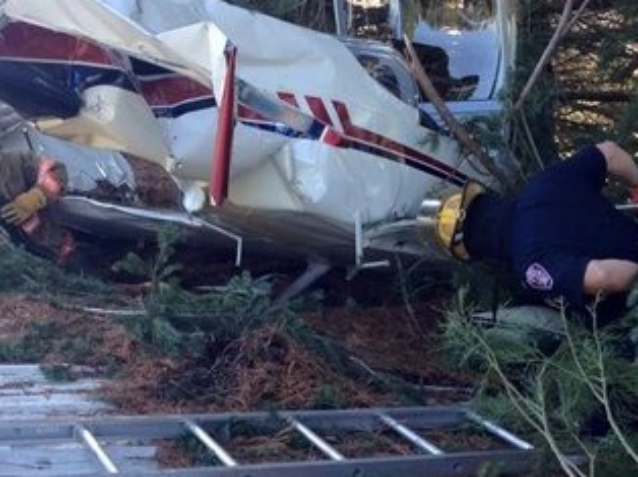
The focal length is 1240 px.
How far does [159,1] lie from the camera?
688 cm

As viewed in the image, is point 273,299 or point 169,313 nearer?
point 169,313

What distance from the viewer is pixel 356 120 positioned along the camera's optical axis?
6.98 meters

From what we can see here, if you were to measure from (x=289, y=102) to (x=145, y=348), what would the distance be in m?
1.56

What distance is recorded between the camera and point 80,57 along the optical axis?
726cm

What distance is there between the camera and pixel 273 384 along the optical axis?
5.83 meters

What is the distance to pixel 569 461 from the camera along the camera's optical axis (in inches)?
192

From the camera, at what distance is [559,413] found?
495 cm

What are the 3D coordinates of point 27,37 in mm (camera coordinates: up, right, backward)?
(1175, -1702, -7259)

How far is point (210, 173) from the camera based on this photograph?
6.55 m

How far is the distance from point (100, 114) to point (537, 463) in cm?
328

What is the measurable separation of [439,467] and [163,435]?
113 cm

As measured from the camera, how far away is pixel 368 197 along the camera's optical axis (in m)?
6.91

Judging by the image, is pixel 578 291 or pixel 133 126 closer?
pixel 578 291

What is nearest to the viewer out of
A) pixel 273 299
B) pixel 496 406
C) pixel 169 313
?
pixel 496 406

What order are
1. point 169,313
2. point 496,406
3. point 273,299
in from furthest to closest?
point 273,299 → point 169,313 → point 496,406

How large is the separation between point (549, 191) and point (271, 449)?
1904mm

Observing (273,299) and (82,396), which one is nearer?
(82,396)

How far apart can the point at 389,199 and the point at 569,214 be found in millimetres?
1407

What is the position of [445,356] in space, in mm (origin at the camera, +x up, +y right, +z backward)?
(-624, 673, -6566)

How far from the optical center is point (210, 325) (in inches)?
250

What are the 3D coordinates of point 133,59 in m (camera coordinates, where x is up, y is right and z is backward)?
(1.01, -1.05, -6.99)

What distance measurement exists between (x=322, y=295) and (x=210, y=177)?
4.73ft
